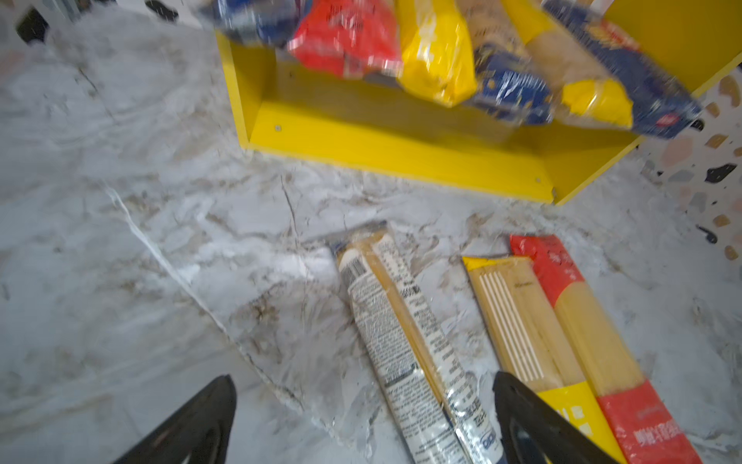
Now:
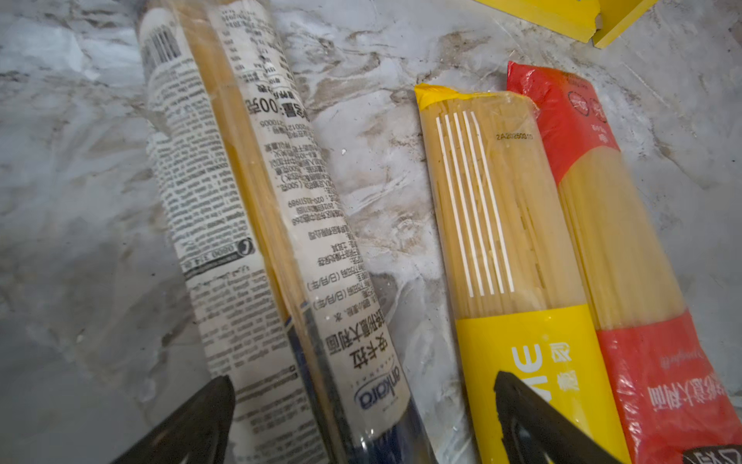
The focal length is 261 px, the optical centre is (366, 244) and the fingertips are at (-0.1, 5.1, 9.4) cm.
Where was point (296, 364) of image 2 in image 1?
[450, 427]
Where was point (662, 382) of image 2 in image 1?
[641, 427]
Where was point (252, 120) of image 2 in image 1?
[405, 301]
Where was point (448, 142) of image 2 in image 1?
[488, 290]
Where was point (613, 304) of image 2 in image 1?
[601, 379]
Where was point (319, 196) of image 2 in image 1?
[439, 335]
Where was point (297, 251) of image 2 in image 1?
[438, 367]
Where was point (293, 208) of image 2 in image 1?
[433, 344]
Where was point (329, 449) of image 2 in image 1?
out of view
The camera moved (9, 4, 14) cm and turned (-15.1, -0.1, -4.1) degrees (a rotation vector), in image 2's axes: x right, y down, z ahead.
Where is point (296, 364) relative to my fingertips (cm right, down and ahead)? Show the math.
In image 1: (450, 427)
Lens distortion: small
Without the rotation = (450, 427) rotated by (15.1, 0.1, 4.1) degrees = (430, 343)
Parallax in x = 430 - 296 = 134 px
Pixels from centre = 430 - 366 = 64 px
Depth = (focal length × move right - pixels from centre × move ahead) / parallax = (261 × 9 - 64 × 14) / 134 = (2349 - 896) / 134 = 1453 / 134 = 10.8 cm
Right of the camera ≈ -2.9 cm
Down from the camera ≈ 4.6 cm
Offset = (right, down, depth) - fingertips = (-2.9, 4.6, 10.8) - (-0.1, 5.1, 9.4) = (-2.8, -0.5, 1.4) cm
Between the fingers? maybe
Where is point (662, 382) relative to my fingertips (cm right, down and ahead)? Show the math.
In image 1: (641, 427)
Lens distortion: small, but non-square pixels can throw off triangulation
Estimated depth ≈ 14.5 cm
Right of the camera ≈ 16.6 cm
Down from the camera ≈ 7.1 cm
Offset = (right, down, depth) - fingertips = (16.6, 7.1, 14.5) - (-0.1, 5.1, 9.4) = (16.7, 2.0, 5.1) cm
Between the fingers? no
